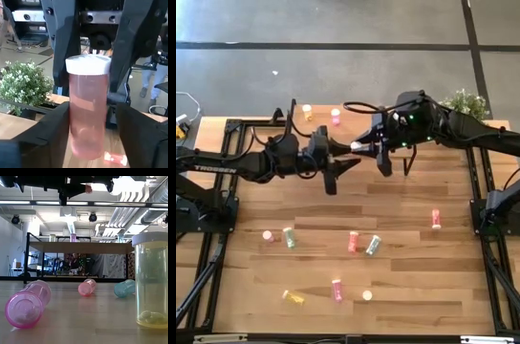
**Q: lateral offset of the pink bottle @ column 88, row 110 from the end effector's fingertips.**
0.6 cm left

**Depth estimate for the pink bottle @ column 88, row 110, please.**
roughly 9.5 cm

